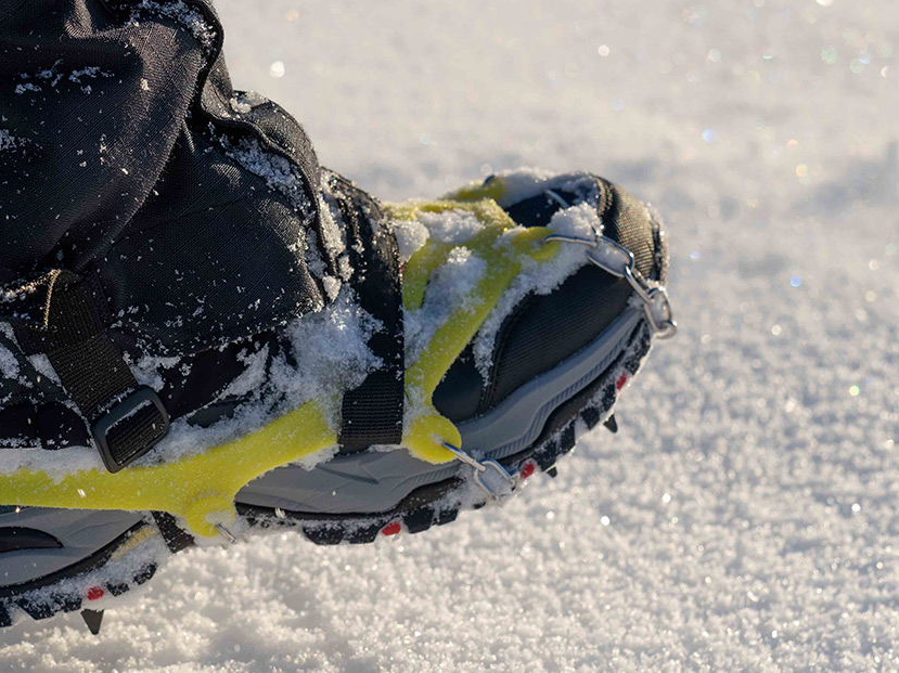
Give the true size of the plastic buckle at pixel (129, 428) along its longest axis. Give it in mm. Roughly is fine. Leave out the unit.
29
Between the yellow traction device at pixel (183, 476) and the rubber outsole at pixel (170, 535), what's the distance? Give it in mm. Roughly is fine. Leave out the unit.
33
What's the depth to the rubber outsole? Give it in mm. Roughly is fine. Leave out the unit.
577
